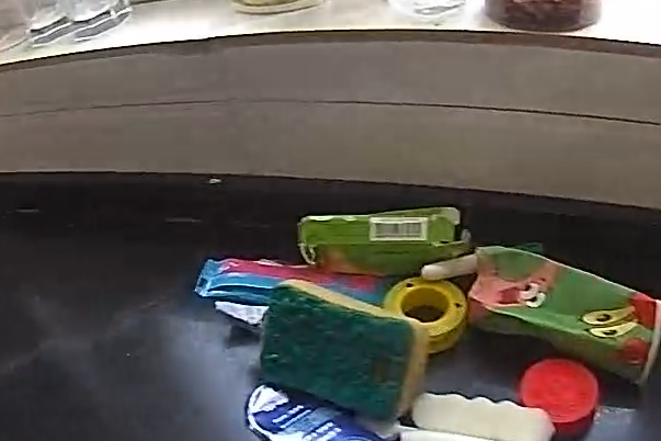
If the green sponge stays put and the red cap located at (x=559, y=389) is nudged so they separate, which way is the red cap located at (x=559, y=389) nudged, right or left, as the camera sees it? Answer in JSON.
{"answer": "right"}
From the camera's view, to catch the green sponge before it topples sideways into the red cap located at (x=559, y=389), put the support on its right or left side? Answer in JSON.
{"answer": "right"}
